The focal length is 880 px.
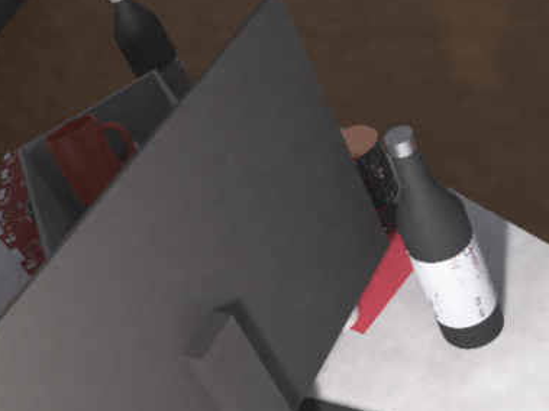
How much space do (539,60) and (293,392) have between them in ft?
5.843

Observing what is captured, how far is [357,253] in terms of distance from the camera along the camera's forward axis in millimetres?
1059

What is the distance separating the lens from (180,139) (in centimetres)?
79.7

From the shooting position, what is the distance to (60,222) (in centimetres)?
136.2

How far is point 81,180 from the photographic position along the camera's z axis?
128.4 cm

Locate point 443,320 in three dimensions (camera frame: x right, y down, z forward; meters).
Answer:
(0.196, 0.133, 1.039)

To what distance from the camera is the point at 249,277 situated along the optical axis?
0.896m

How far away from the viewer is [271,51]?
89.5 cm

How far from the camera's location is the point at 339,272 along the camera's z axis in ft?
3.384

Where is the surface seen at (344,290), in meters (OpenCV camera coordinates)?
(0.081, 0.099, 1.042)

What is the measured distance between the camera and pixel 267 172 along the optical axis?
2.971 feet

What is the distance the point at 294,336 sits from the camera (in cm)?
96.8

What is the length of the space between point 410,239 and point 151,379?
1.076 feet

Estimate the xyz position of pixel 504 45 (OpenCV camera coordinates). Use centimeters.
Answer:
(67.1, -46.8, 260.2)
